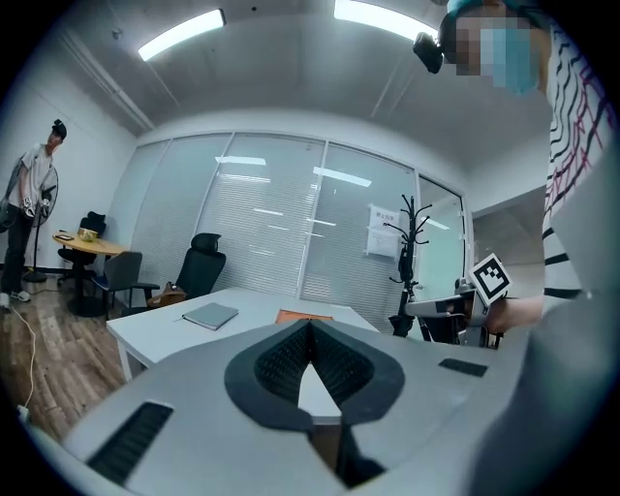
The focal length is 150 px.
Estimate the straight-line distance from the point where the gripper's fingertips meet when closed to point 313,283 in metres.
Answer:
1.151

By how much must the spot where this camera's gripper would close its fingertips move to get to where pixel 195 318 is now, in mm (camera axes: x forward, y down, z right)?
(327, 211, -438)

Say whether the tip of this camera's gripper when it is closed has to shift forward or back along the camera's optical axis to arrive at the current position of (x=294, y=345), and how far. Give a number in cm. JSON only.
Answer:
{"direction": "back", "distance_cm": 2.2}

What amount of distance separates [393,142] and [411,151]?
0.271 m

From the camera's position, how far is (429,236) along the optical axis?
1418mm

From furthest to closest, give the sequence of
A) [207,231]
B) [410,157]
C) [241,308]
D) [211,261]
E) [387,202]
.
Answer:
[410,157] > [387,202] > [207,231] > [211,261] > [241,308]

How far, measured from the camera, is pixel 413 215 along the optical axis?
1050mm

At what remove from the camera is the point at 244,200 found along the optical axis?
128.4 cm

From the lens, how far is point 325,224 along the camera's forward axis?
1.300 meters

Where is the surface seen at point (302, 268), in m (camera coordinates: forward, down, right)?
(1.231, 0.176, -0.058)

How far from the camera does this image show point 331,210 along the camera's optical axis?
1.318 metres

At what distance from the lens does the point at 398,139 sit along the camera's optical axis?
1.497m

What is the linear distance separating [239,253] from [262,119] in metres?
1.642

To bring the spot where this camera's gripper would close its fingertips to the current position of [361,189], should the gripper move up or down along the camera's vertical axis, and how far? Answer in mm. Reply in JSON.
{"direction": "up", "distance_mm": 645}

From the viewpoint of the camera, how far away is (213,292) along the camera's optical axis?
3.842ft

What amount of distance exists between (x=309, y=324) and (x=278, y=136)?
1.879 metres

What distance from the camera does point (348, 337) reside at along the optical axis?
8.1 cm

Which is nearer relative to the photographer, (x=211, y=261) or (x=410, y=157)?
(x=211, y=261)

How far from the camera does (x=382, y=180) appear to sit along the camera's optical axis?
4.572ft

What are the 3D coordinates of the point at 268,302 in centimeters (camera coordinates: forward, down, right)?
(93.8, 37.0, -27.5)

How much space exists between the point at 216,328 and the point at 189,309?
20.1cm

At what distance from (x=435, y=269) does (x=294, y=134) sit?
2.214 m

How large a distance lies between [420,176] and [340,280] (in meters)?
1.665

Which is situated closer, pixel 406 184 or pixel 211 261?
pixel 211 261

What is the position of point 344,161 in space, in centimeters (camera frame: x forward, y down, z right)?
(139.5, -92.3, 36.9)

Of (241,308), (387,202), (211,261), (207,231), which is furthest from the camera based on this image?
(387,202)

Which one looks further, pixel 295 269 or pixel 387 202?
pixel 387 202
